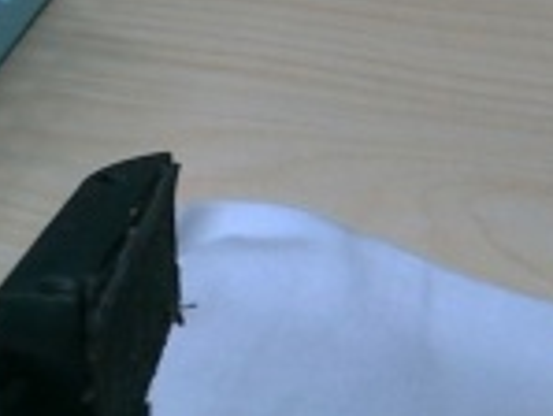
What is the depth value of point [551, 20] in cm? Leave out the unit. 26.3
Find the distance between point [421, 143] and the camera. (Unit: cm) Leave out the unit. 23.8
For this image, is the camera closer to point [484, 328] or not, when compared with point [183, 206]? yes
Can you estimate how far point [228, 105] is from point [484, 328] in cm? Leave out the unit. 11.0
whats closer to the camera point [228, 105] or point [220, 399] point [220, 399]
